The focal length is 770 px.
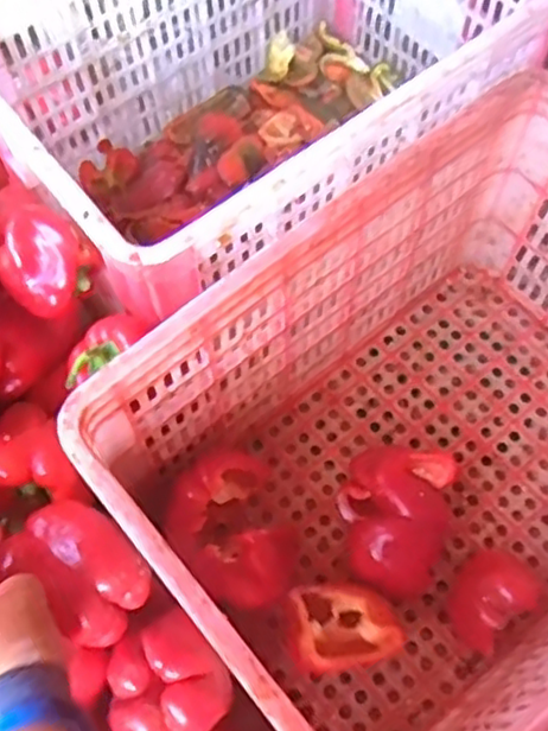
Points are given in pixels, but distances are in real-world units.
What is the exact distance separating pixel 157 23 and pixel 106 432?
497 mm

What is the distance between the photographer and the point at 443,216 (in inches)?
29.26

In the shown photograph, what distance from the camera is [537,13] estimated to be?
68.4 centimetres

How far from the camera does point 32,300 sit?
65.0 centimetres

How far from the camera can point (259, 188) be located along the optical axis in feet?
1.971

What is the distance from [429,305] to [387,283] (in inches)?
4.77

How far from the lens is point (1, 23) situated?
0.733 meters

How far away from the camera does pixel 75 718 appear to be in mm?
396

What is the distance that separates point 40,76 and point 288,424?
1.484 feet

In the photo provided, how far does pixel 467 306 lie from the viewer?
87.6 cm

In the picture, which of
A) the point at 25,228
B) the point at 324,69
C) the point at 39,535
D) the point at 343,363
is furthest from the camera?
the point at 324,69

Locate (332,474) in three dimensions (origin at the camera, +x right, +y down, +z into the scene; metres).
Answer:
(0.059, 0.110, 0.790)

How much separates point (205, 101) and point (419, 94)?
1.308 ft

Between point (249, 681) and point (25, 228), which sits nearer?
point (249, 681)

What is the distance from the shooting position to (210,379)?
64.7 centimetres

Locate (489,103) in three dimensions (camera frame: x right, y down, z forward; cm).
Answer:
(17.6, -21.4, 63.8)

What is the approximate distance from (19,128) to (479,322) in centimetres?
51.9

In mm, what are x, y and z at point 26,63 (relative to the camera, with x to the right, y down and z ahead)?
(-255, -311, 781)

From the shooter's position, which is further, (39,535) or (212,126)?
(212,126)

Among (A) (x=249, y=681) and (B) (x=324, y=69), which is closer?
(A) (x=249, y=681)

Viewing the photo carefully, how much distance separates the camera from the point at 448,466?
0.745m

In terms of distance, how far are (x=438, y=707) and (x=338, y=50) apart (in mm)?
790

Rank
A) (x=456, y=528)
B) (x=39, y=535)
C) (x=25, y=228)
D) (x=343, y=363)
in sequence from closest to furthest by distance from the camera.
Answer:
(x=39, y=535) < (x=25, y=228) < (x=456, y=528) < (x=343, y=363)
